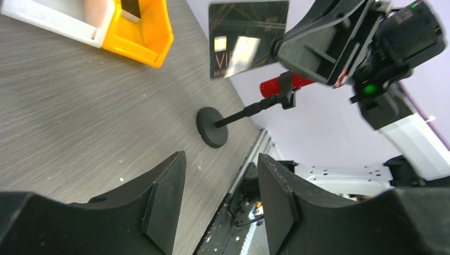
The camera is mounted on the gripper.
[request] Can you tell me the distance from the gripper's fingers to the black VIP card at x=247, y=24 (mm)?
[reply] About 105 mm.
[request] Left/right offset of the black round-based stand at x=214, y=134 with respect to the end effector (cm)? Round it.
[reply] 2 cm to the left.
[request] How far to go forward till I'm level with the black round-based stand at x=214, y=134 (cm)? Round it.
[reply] About 27 cm.
